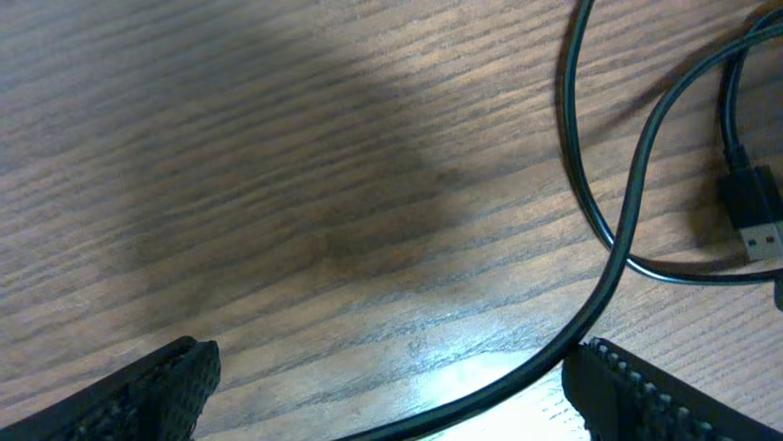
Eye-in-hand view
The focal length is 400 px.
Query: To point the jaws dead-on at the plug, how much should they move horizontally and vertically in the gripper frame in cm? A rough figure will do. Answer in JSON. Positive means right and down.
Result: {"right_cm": 13, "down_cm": -2}
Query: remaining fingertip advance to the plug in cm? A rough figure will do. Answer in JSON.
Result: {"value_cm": 7}
